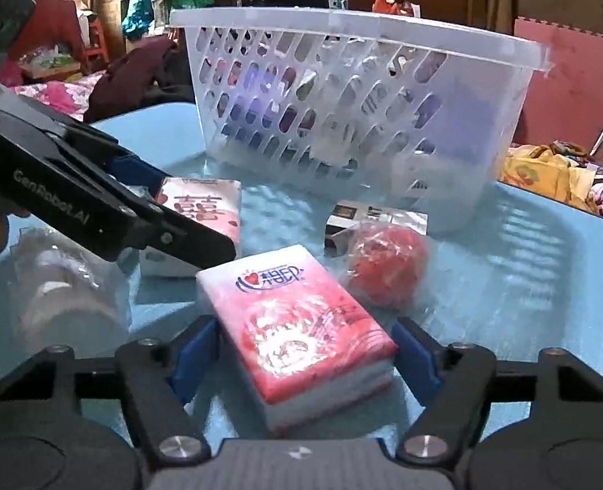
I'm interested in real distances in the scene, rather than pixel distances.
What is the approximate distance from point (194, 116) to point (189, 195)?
287mm

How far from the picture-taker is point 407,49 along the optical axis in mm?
198

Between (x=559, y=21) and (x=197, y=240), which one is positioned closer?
(x=197, y=240)

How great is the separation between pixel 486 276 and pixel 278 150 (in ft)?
0.552

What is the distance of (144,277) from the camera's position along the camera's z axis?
214 mm

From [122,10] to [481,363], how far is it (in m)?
3.848

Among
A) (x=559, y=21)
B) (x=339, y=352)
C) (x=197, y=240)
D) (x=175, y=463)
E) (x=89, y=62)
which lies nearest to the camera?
(x=175, y=463)

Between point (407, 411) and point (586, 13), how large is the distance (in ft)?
9.641

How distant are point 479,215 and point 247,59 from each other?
0.202 metres

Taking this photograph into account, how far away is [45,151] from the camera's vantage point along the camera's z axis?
0.483ft

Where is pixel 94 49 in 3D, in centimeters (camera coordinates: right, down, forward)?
(-179.2, -165.6, 299.7)

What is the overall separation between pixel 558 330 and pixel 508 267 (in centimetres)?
5.9

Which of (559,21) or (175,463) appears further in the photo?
(559,21)

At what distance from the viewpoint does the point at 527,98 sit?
2.278 m

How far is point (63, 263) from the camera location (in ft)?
0.483

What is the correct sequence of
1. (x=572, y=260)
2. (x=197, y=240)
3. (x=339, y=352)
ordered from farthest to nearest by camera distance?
(x=572, y=260), (x=197, y=240), (x=339, y=352)

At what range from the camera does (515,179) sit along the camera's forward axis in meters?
0.850

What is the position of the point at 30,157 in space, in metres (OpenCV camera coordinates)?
(-0.103, -0.032, 0.132)

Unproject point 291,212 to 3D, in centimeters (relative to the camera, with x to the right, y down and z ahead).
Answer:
(-0.7, -2.2, 28.5)

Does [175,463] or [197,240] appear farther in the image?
[197,240]

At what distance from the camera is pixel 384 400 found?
0.144m

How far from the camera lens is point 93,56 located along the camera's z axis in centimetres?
300.5

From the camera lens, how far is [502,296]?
212 millimetres
